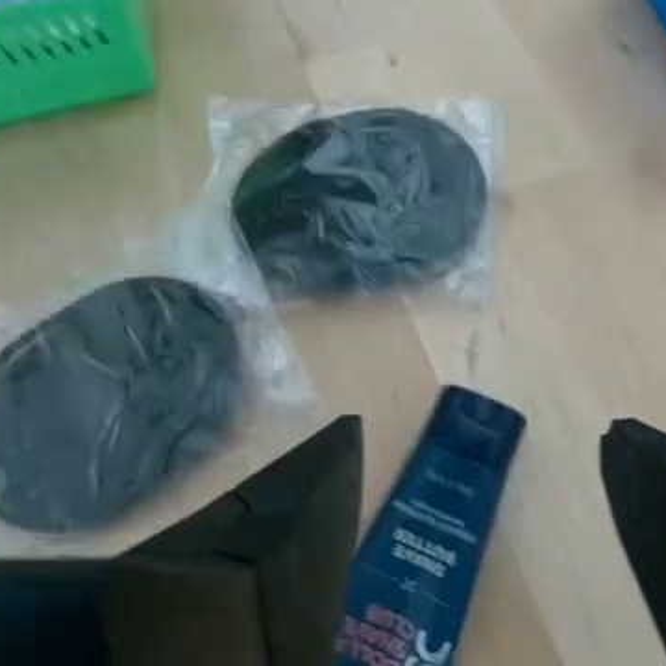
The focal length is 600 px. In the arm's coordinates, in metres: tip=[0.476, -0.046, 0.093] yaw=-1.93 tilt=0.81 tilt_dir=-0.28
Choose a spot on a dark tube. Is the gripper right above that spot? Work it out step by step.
Dark tube: at (428, 533)
Going straight down, the gripper lands at: (480, 506)
Error right in the image ~ -0.014 m
Error up in the image ~ -0.007 m
Image right, in the arm's axes = (cos(yaw), sin(yaw)) = (cos(-1.93), sin(-1.93)) = (-0.352, -0.936)
Image up, in the arm's axes = (-sin(yaw), cos(yaw)) = (0.936, -0.352)
Move = error right * image right + error up * image up = -0.014 * (-0.352, -0.936) + (-0.007) * (0.936, -0.352) = (-0.002, 0.016) m
New position = tip + move = (0.476, -0.046) + (-0.002, 0.016) = (0.474, -0.030) m
Length of the move = sqrt((-0.002)**2 + 0.016**2) = 0.016 m
Lined up (within 0.02 m)? 0.016 < 0.02, so yes
